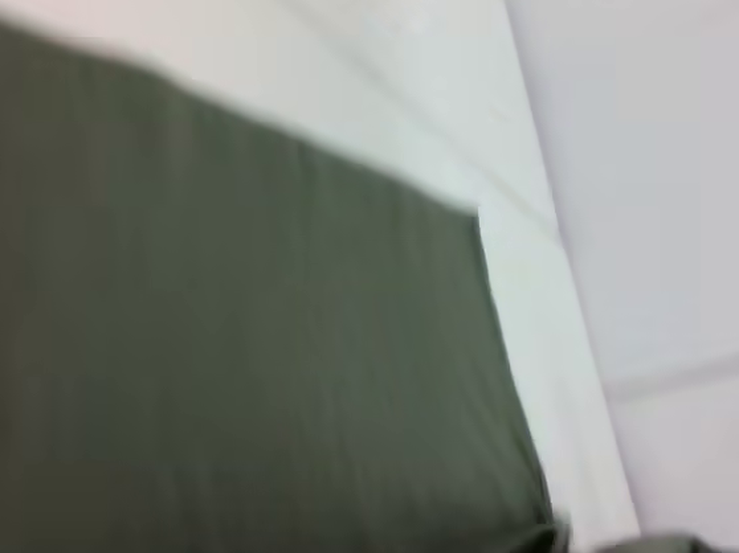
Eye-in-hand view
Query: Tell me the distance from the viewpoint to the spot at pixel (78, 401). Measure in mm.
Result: 235
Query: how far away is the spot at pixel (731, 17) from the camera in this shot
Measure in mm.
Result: 848
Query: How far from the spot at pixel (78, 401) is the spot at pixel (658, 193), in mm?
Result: 748
